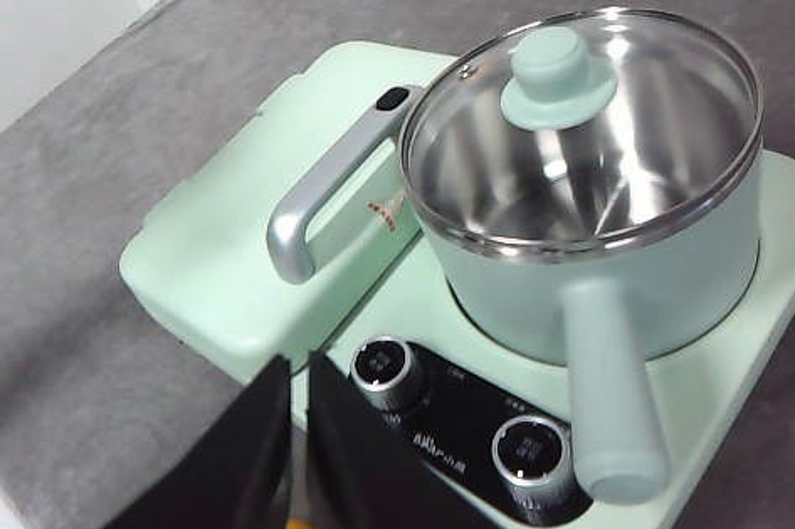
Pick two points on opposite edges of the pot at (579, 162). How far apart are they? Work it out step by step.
Physical size ≈ 20.7 cm
Opposite edges: (402, 86), (723, 313)
Size in pixels = √((723 - 402)² + (313 - 86)²) = 393 px
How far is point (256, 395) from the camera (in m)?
0.10
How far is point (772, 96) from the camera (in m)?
0.50
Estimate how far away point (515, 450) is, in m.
0.33
